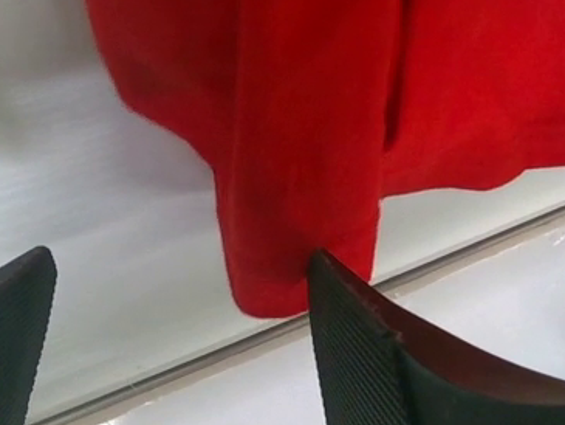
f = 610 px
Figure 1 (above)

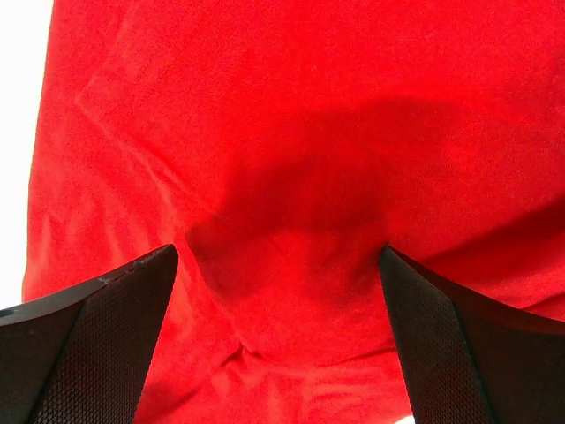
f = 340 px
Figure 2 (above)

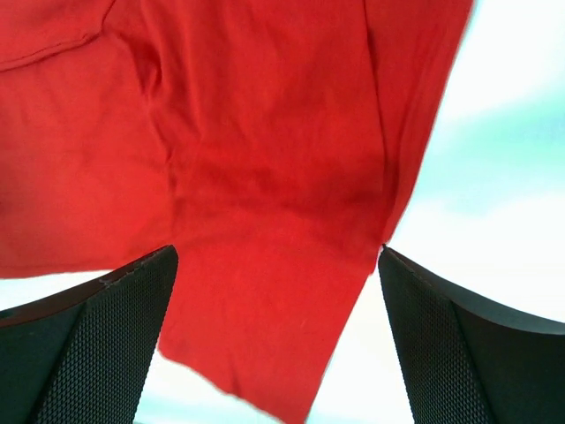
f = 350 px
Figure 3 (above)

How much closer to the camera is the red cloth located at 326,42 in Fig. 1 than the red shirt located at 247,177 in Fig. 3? 11.0 centimetres
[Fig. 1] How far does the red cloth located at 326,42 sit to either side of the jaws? Right: 3.4 centimetres
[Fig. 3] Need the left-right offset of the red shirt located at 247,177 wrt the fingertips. Left: 2.5 centimetres
